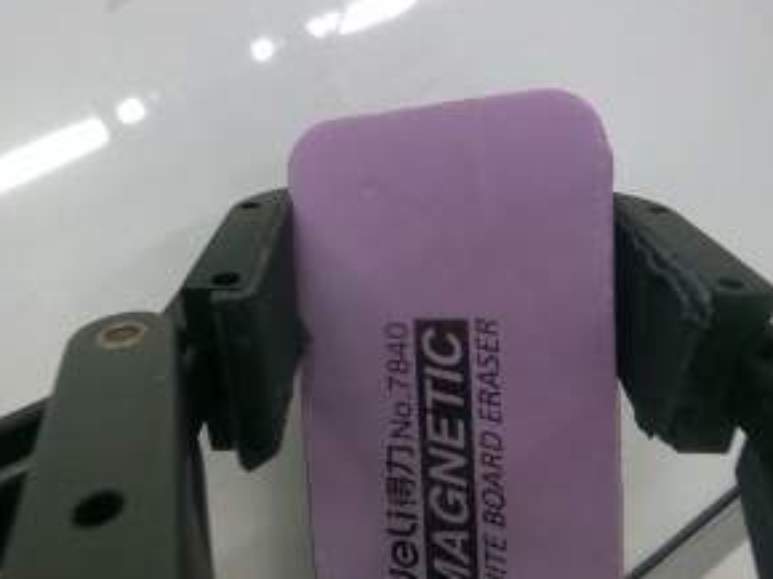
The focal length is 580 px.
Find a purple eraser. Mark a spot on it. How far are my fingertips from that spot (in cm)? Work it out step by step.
Where the fingertips would meet: pixel (436, 266), depth ≈ 10.8 cm
Purple eraser: pixel (451, 193), depth ≈ 9.3 cm
Forward = object depth − fingertip depth = 9.3 − 10.8 = -1.5 cm
Right of the fingertips ≈ 0.2 cm
Down from the fingertips ≈ -1.1 cm
Straight-line distance = √(forward² + right² + down²) = √((-1.5)² + 0.2² + (-1.1)²) = 1.9 cm
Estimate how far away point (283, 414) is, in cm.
8.9
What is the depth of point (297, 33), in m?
0.115
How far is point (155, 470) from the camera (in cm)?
5.7
